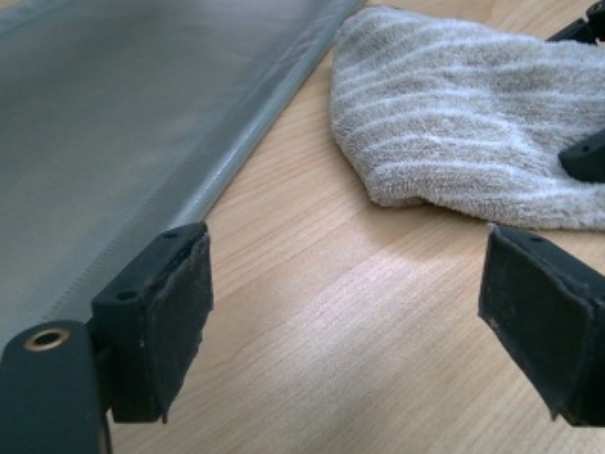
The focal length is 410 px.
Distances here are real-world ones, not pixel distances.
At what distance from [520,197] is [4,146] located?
0.862 ft

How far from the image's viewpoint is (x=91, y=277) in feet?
0.54

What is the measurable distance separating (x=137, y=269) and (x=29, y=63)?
0.966ft

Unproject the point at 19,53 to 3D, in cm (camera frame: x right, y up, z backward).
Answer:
(-20.8, 12.7, -30.3)

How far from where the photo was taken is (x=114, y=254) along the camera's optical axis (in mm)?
172

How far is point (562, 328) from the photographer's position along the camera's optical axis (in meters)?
0.07

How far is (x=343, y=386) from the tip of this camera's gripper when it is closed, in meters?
0.05

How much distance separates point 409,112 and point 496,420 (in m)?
0.13

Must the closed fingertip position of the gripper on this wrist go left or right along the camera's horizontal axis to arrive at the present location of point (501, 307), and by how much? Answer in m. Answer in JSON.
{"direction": "right", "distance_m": 0.033}

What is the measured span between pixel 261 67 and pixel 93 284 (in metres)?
0.19

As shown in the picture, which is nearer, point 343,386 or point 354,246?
point 343,386

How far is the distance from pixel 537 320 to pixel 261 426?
0.09 metres

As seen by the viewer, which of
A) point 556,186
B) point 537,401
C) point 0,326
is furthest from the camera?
point 556,186

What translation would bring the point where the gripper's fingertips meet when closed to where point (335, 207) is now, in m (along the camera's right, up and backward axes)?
(0.004, 0.017, -0.075)

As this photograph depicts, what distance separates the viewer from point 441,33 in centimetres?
21.1

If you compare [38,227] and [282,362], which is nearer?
[282,362]

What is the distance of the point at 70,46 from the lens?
31.0cm

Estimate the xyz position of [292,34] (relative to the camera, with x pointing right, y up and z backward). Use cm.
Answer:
(-0.8, 14.8, -31.6)

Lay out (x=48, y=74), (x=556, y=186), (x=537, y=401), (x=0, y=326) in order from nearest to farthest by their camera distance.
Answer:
(x=537, y=401) < (x=0, y=326) < (x=556, y=186) < (x=48, y=74)

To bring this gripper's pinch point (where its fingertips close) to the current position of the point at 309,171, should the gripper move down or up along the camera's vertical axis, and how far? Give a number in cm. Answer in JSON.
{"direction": "up", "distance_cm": 3.6}

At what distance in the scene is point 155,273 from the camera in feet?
0.25

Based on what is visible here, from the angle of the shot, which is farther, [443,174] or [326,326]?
[443,174]

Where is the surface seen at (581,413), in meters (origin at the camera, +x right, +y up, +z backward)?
(0.047, -0.032, -0.068)

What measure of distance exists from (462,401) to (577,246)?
0.09 metres

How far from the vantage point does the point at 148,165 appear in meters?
0.21

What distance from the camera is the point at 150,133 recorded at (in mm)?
230

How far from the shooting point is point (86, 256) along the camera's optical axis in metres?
0.17
